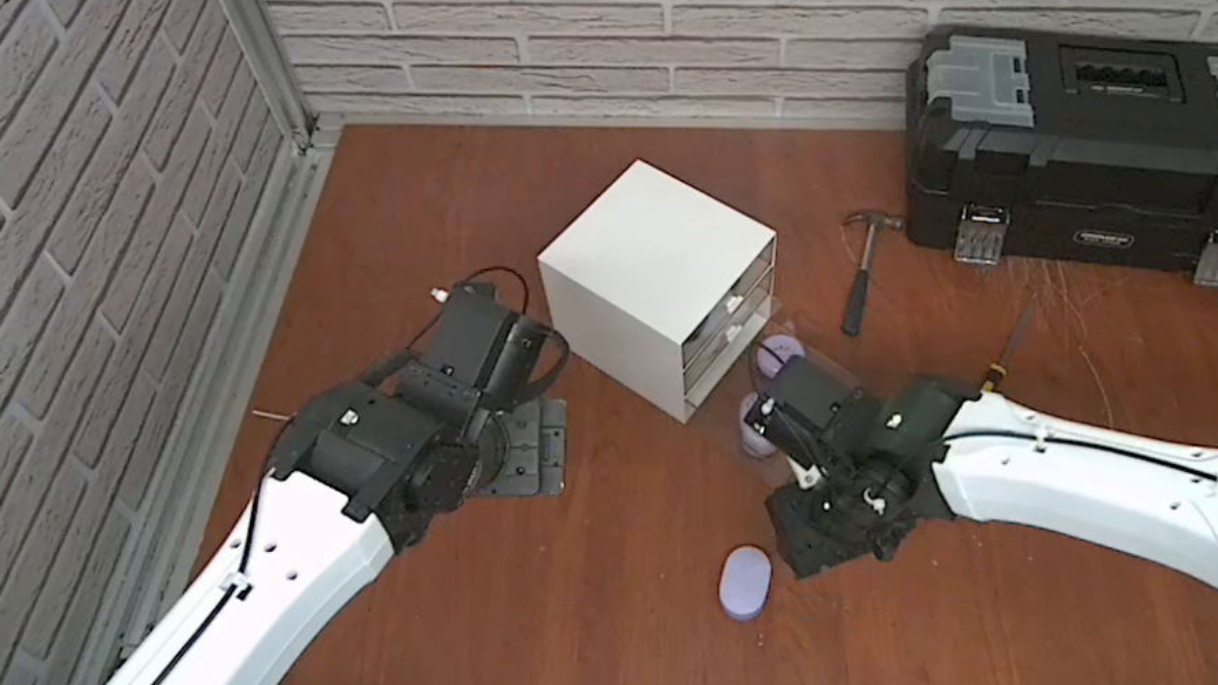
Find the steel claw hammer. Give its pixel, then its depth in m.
(872, 221), 1.120 m
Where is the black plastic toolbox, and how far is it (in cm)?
(1029, 142), 98.0 cm
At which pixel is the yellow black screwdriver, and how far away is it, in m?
(1029, 294), 1.068 m
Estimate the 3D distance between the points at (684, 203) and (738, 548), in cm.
32.2
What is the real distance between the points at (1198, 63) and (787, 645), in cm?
71.7
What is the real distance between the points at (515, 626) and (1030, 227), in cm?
63.1
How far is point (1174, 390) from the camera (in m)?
1.006
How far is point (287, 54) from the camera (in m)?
1.178
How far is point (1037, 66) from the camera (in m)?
1.042
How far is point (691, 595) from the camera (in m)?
0.872
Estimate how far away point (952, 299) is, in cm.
106.4
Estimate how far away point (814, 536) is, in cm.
75.1
